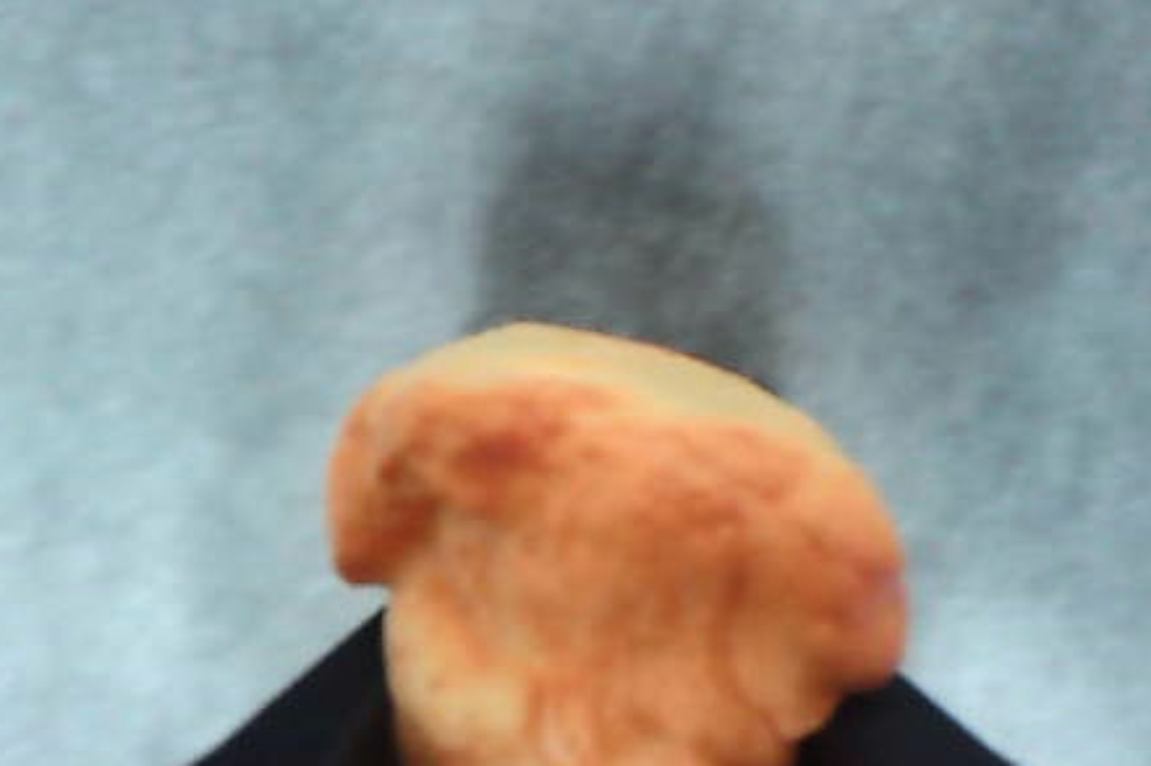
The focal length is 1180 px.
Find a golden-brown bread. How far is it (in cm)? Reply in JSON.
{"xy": [613, 594], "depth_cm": 8.5}
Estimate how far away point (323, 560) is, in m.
0.135
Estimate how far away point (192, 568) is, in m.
0.138
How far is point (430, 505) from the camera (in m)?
0.090
